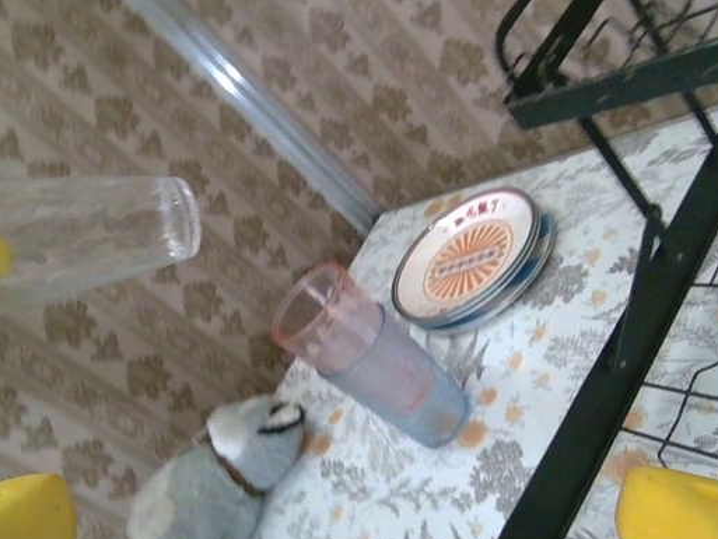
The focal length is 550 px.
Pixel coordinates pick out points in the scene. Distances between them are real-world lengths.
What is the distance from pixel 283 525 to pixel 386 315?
29.7cm

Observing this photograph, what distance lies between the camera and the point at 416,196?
96.6 centimetres

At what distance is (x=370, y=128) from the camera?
0.88 m

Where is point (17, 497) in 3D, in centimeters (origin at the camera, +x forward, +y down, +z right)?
(7.8, 3.4, -5.1)

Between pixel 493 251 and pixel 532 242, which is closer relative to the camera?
pixel 532 242

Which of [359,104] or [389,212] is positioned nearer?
[359,104]

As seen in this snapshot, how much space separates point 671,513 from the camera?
0.08 metres

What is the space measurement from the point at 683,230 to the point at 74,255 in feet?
1.40

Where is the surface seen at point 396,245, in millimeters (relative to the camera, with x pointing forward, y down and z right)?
(864, -37, 59)

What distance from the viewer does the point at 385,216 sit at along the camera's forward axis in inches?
38.05

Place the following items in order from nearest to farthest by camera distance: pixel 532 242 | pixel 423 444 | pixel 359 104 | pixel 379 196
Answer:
pixel 423 444 < pixel 532 242 < pixel 359 104 < pixel 379 196

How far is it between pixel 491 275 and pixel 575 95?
1.162ft

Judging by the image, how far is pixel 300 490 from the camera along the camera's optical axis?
62.0 cm

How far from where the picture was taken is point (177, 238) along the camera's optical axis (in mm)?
360

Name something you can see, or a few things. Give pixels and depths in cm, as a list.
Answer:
- dish rack (671, 277): 40.4 cm

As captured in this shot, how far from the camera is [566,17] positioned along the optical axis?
33.0 centimetres

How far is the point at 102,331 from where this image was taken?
75.9cm

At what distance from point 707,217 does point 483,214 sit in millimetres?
287
